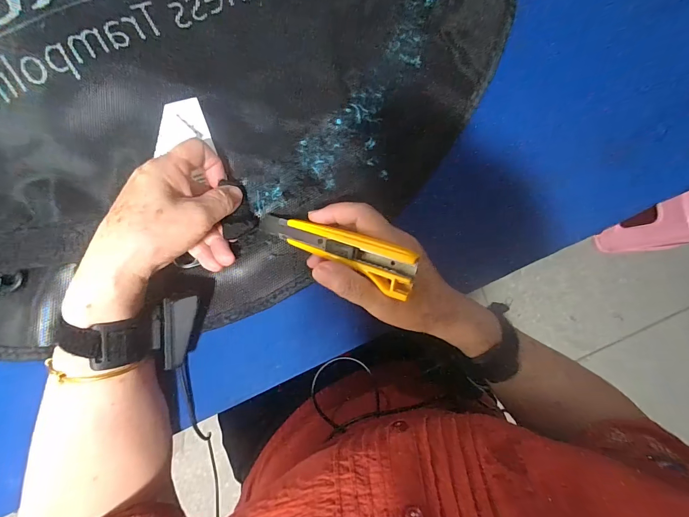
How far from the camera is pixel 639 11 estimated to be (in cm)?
44.7

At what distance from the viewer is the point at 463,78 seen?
1.174ft

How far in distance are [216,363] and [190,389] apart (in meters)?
0.034

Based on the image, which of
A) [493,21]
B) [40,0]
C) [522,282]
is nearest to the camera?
[40,0]

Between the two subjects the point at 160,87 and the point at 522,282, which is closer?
the point at 160,87

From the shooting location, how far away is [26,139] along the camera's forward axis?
0.973ft

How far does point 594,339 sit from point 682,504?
111.9cm

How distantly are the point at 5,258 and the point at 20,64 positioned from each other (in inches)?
6.74

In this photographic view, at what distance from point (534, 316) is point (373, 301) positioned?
1.073m

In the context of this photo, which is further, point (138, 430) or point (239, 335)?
point (239, 335)

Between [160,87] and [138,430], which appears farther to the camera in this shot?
[160,87]

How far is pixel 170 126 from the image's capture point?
0.308m

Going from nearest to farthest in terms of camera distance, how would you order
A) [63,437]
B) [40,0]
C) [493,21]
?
[63,437], [40,0], [493,21]

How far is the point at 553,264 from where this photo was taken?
110.3 centimetres

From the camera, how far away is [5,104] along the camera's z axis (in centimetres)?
28.9

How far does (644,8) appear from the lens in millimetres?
441

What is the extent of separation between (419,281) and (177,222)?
0.195 m

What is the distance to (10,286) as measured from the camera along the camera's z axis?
29.5cm

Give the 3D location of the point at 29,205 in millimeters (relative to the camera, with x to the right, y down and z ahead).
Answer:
(-288, -49, 299)

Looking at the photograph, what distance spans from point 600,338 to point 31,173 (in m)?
1.422

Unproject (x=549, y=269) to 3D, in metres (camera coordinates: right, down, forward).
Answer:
(0.695, 0.034, 1.111)

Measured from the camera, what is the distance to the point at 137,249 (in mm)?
231

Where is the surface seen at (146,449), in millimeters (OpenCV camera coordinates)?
(-162, 155, 272)
